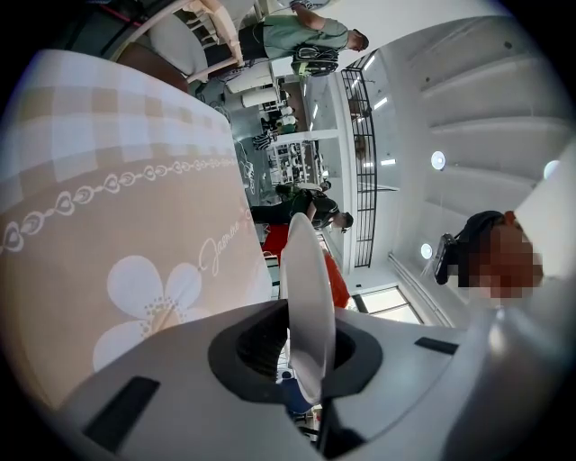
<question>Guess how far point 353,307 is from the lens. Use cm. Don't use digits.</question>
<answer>Three hundred ninety-one centimetres.</answer>
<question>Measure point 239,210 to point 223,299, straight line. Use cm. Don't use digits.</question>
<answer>Twenty-three centimetres.</answer>
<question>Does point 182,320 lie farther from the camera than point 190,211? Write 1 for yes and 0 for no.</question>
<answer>0</answer>
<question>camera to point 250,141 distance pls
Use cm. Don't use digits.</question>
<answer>Two hundred forty-two centimetres.</answer>
